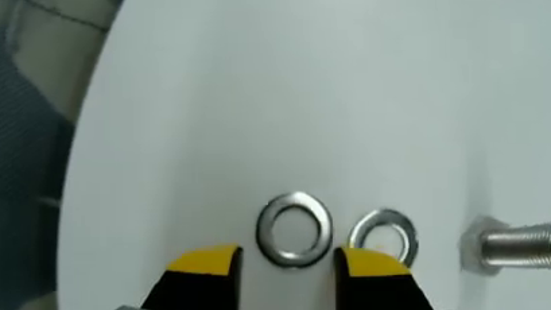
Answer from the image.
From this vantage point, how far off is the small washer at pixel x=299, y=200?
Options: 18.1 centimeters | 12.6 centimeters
12.6 centimeters
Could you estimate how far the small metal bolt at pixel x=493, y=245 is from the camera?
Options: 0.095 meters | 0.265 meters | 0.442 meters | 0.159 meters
0.095 meters
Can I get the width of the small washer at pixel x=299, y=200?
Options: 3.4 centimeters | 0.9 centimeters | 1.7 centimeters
3.4 centimeters
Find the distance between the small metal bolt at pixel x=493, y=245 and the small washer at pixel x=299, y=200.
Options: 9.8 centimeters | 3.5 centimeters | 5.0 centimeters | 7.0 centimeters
9.8 centimeters
